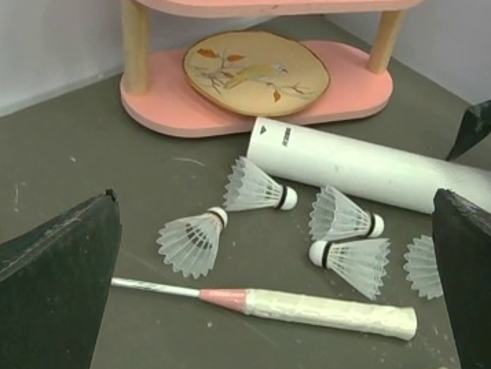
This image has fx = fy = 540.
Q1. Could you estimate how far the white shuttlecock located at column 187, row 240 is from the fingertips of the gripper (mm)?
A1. 395 millimetres.

